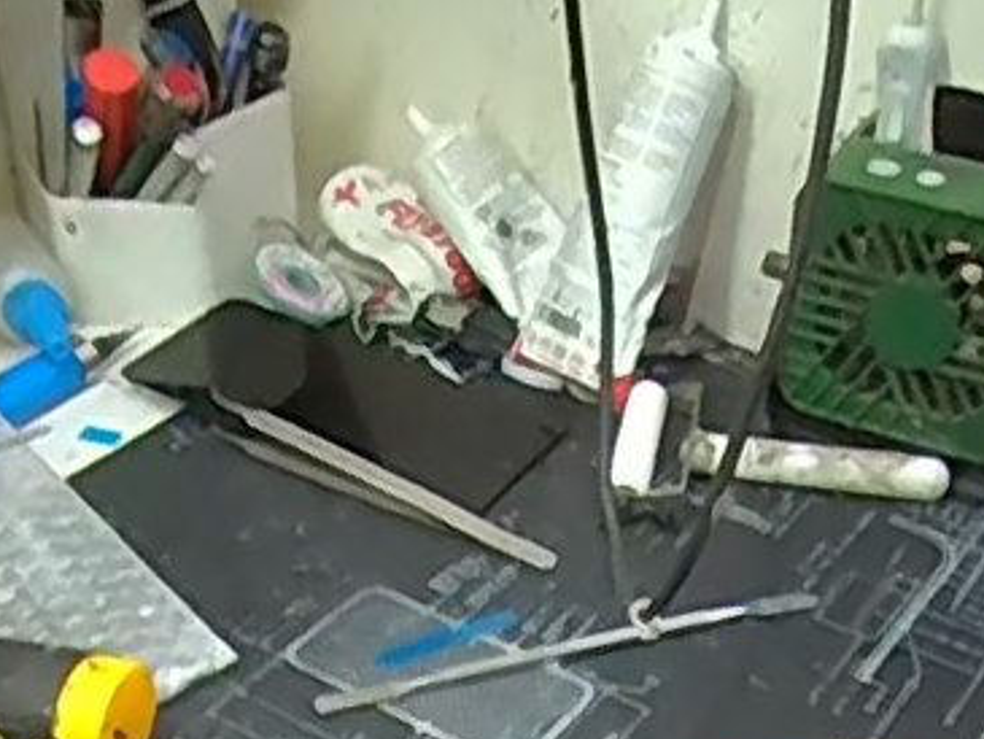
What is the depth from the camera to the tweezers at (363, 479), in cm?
55.2
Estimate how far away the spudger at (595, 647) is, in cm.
49.9
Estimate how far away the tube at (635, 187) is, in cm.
59.1
